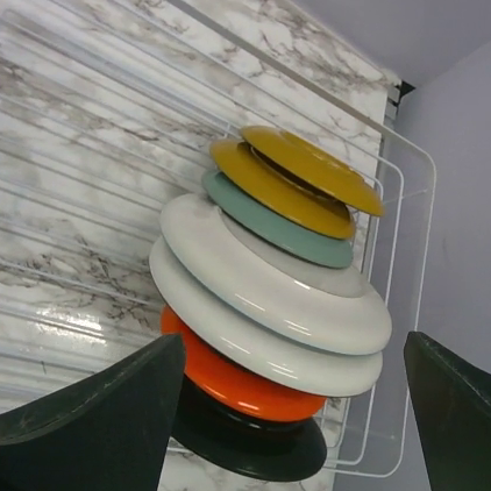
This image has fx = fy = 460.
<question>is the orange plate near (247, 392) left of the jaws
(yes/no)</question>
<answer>yes</answer>
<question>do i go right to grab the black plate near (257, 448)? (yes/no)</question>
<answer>no</answer>
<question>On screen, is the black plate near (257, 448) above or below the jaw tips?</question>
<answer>In the image, the black plate near (257, 448) is below the jaw tips.</answer>
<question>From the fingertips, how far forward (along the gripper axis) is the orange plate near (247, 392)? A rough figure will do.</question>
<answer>6 cm from the fingertips.</answer>
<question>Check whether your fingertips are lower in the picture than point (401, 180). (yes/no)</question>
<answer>Yes.</answer>
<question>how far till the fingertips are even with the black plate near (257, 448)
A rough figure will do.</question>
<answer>It's 3 cm.</answer>
